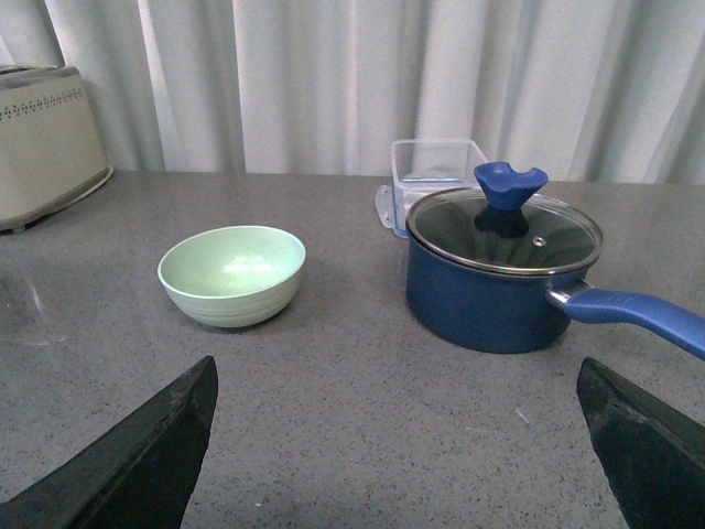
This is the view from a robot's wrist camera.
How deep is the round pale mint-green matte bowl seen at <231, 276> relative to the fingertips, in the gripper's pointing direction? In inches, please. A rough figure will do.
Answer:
~13 inches
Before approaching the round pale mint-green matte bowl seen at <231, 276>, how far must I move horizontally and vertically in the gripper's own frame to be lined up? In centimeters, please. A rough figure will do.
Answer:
left: 14 centimeters and down: 17 centimeters
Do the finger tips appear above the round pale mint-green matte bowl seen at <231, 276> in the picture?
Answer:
no
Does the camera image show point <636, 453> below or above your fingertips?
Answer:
below
